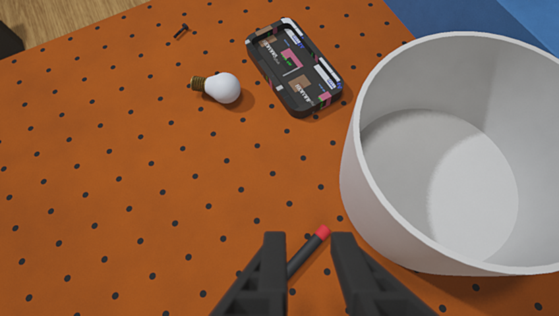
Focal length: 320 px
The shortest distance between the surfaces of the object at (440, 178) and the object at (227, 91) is 10.4 centimetres.
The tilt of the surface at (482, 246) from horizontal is 0 deg.
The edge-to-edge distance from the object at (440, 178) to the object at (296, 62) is 3.4 centimetres.
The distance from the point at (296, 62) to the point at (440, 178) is 16.1 centimetres.
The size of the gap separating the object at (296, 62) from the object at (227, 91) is 2.5 centimetres.
